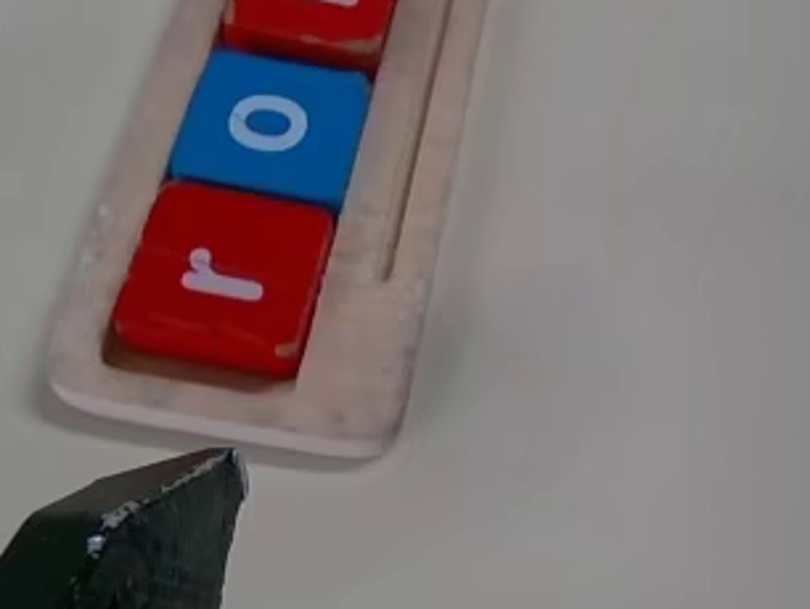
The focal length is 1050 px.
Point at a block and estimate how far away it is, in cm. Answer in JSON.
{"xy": [271, 125], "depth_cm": 19.2}
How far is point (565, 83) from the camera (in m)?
0.220
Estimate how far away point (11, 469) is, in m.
0.163
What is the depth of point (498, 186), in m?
0.205
